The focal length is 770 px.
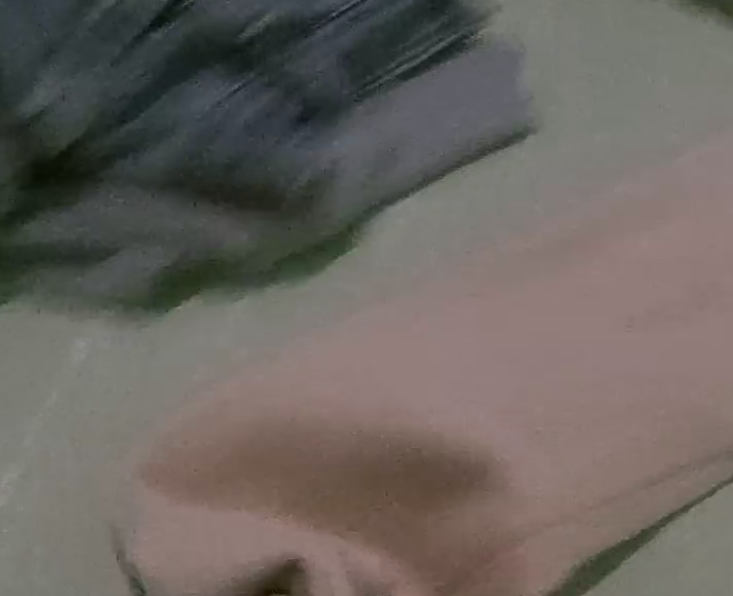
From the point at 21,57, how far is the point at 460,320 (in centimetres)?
15.3

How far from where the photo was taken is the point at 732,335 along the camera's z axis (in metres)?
0.25

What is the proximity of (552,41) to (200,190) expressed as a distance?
0.24m

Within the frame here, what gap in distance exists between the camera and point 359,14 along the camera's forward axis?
11.26 inches

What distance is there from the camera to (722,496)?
0.21 m

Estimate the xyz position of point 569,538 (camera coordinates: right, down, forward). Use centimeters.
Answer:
(5.2, 6.0, 18.4)

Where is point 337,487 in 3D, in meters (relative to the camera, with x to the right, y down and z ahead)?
(-0.007, 0.046, 0.182)

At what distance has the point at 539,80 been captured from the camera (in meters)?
0.35

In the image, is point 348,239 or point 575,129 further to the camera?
point 575,129

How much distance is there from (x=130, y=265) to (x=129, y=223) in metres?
0.01

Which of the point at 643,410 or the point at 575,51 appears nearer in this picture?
the point at 643,410

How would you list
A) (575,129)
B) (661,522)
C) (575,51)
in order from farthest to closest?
(575,51)
(575,129)
(661,522)

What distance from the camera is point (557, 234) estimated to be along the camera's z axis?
0.896 ft

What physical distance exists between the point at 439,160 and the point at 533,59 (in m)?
0.12

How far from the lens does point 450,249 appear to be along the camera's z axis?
0.865ft

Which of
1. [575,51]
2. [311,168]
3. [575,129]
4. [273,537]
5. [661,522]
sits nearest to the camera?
[273,537]

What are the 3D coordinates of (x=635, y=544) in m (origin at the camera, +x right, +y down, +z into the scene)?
(0.076, 0.066, 0.198)

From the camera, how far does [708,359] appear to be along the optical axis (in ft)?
0.79

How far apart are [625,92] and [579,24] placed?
0.07 metres

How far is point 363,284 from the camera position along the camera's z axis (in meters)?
0.25

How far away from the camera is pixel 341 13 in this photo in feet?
0.92

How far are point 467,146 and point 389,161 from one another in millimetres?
40
